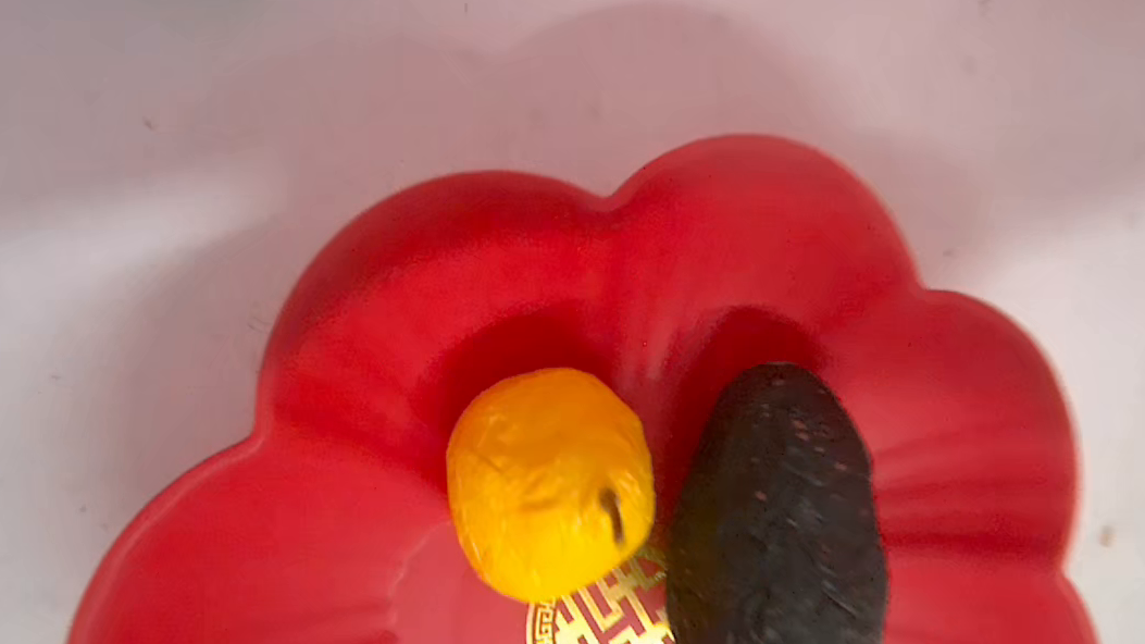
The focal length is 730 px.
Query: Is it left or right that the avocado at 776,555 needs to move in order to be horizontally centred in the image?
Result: left
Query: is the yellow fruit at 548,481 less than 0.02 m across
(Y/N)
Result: N
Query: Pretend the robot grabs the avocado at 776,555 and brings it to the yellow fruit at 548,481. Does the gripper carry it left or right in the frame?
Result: left
